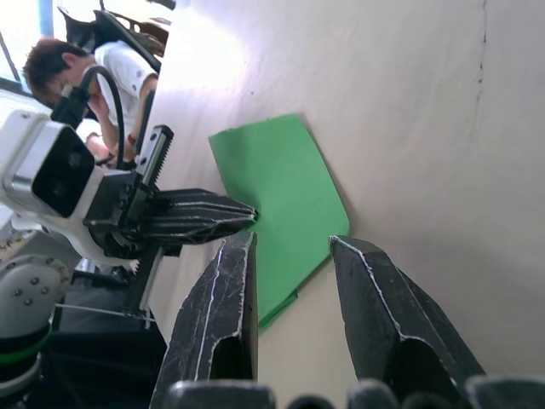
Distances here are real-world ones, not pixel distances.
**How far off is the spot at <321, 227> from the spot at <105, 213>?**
Roughly 11.5cm.

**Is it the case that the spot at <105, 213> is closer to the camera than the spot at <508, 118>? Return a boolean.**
False

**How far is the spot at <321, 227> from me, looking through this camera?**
Roughly 14.9cm.

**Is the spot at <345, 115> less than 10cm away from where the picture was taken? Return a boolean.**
False

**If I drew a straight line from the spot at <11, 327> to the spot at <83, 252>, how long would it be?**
Roughly 10.6cm.

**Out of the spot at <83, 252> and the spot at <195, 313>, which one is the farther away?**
The spot at <83, 252>.

